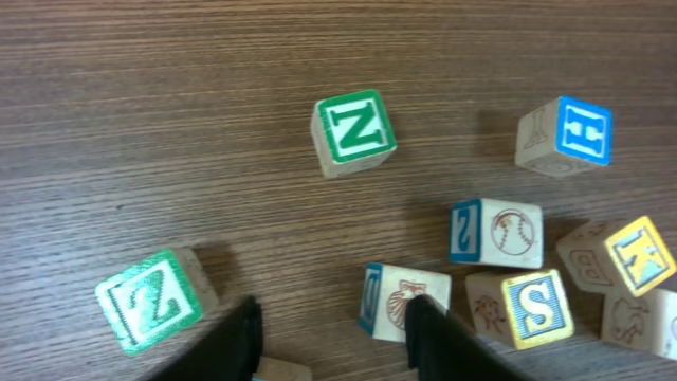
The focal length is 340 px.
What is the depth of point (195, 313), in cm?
13.4
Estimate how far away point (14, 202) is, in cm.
16.0
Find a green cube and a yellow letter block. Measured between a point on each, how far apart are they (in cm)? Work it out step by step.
Green cube: at (156, 297), depth ≈ 13.2 cm
Yellow letter block: at (518, 301), depth ≈ 14.8 cm
Difference across the image ≈ 14.9 cm
Depth difference = 14.8 - 13.2 = 1.6 cm
Total distance = √(difference across the image² + depth difference²) = √(14.9² + 1.6²) = 15.0 cm
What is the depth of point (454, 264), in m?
0.178
